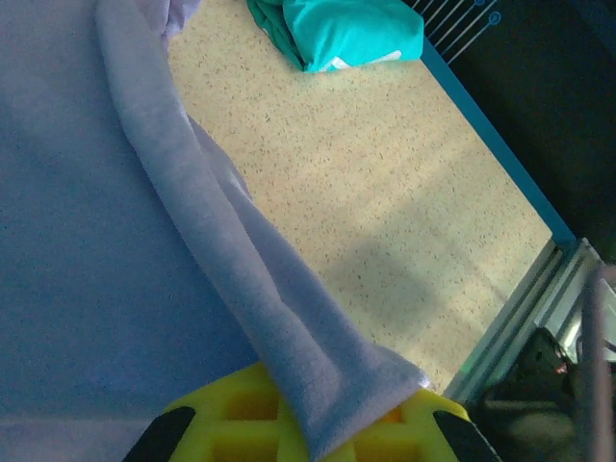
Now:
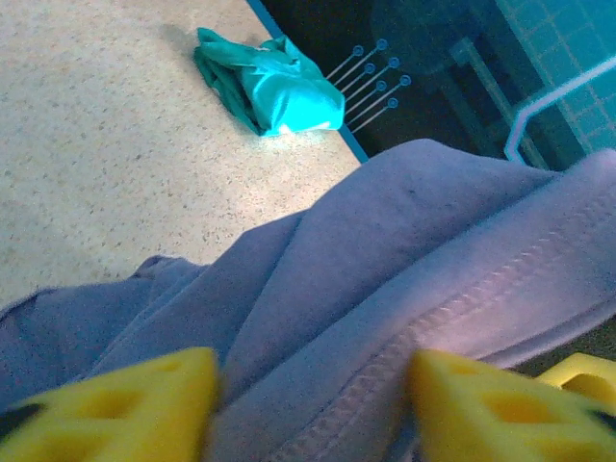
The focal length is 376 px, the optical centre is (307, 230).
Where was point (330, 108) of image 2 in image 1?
[401, 34]
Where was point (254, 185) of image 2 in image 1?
[296, 123]
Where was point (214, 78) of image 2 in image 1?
[264, 18]
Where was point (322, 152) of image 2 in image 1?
[396, 87]
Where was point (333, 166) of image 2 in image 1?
[408, 102]
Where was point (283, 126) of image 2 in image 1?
[336, 59]
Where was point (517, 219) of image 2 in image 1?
moved
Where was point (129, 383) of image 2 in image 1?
on the gripper
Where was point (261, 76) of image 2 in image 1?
[302, 7]
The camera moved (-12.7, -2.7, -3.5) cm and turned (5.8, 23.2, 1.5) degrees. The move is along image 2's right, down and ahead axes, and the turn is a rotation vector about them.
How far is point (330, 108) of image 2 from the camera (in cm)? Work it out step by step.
In image 1: (401, 34)
Lens distortion: small
Corrected for the turn = (401, 34) rotated by (-5.8, -23.2, -1.5) degrees = (241, 83)
Shift in x = 241 − 330 = -89 px
Pixels from centre = 241 − 307 = -66 px
Depth = (focal length × move right − pixels from centre × move ahead) / shift = (376 × (-12.7) − (-66) × (-3.5)) / (-89) = (-4775.2 − 231) / (-89) = -5006.2 / (-89) = 56.2 cm
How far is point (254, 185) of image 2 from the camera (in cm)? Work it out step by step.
In image 1: (296, 123)
Lens distortion: small
Corrected for the turn = (296, 123) rotated by (-5.8, -23.2, -1.5) degrees = (132, 157)
Shift in x = 132 − 254 = -122 px
Pixels from centre = 132 − 307 = -175 px
Depth = (focal length × move right − pixels from centre × move ahead) / shift = (376 × (-12.7) − (-175) × (-3.5)) / (-122) = (-4775.2 − 612.5) / (-122) = -5387.7 / (-122) = 44.2 cm
